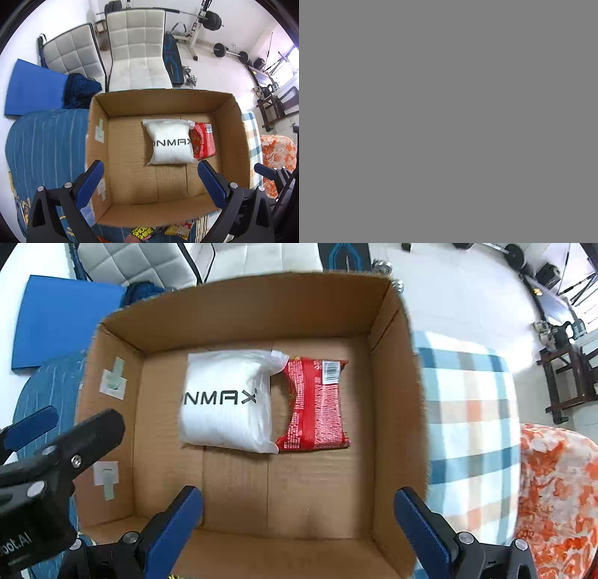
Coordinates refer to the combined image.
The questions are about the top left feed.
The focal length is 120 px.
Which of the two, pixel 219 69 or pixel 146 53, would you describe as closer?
pixel 146 53

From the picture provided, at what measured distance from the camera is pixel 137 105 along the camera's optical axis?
0.263 m

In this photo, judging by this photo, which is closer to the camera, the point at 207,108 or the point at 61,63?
the point at 207,108

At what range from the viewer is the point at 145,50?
28.75 inches

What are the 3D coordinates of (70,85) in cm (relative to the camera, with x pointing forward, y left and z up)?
(57.4, 51.5, 26.7)

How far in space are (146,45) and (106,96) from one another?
2.368ft

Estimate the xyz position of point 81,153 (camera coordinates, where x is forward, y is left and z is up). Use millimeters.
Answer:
(273, 193, -74)

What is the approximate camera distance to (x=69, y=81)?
57.2 cm

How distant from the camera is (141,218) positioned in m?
0.167

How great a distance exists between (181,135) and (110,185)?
211 millimetres

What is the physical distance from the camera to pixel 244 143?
0.201m

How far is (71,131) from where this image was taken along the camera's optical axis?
287 millimetres

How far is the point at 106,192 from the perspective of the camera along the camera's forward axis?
22.0 centimetres

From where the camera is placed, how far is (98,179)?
9.1 cm

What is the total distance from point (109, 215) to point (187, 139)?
0.234 m

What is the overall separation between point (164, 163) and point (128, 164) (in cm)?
8.7
